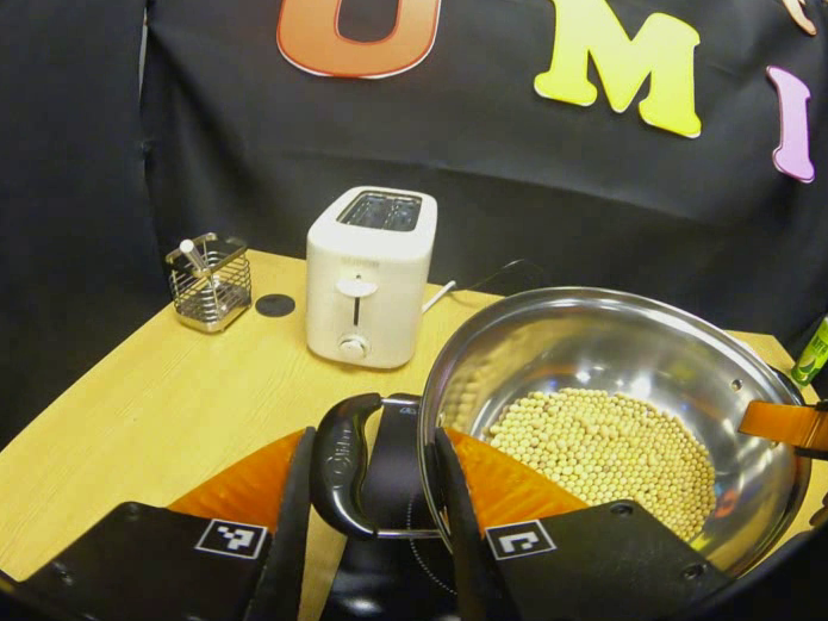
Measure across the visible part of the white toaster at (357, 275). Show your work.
Actual span ≈ 11.6 cm
Edges: (307, 269), (425, 284)
Span in the image = √((425 − 307)² + (284 − 269)²) = 119 px
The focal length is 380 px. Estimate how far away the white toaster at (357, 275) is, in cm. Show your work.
Depth = focal length × actual span / span in the image = 380 × 11.6 / 119 = 37.0 cm
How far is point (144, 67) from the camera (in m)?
0.55
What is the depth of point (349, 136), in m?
0.61
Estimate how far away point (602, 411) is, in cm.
22.3
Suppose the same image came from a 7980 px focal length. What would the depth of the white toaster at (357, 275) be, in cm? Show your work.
Depth = focal length × actual span / span in the image = 7980 × 11.6 / 119 = 777.9 cm
